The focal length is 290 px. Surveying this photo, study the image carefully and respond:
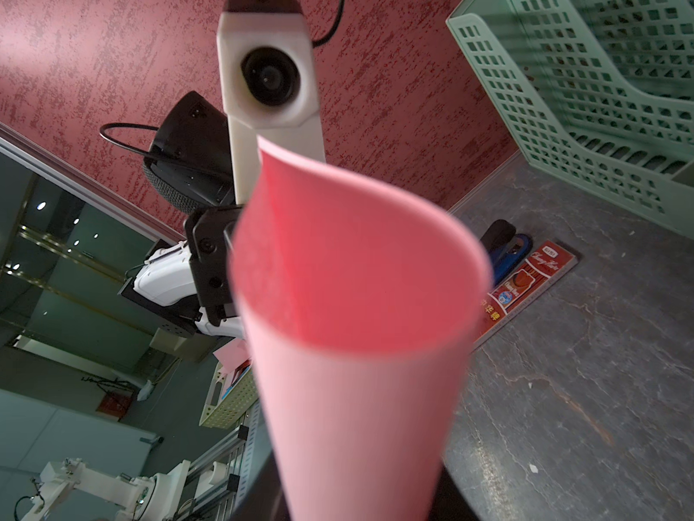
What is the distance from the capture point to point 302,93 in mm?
109

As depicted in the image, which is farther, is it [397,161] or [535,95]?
[397,161]

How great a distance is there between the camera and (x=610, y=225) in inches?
14.76

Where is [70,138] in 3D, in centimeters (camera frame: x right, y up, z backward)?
(-55.0, 22.6, -57.4)

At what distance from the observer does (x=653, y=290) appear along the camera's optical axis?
0.312m

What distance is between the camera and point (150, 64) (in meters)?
0.511

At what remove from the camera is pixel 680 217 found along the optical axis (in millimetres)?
296

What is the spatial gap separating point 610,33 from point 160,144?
1.958 ft

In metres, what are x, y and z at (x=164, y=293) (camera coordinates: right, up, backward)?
(-0.233, -0.039, -0.373)

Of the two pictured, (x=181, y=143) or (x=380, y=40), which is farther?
(x=380, y=40)

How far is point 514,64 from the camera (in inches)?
13.55

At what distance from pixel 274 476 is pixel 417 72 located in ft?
2.038

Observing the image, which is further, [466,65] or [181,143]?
[466,65]

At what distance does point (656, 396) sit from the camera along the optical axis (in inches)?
10.71

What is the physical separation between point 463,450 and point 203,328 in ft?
1.294

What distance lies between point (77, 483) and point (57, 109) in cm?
84.2

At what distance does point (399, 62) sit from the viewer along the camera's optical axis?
1.736 ft

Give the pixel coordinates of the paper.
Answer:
(356,361)
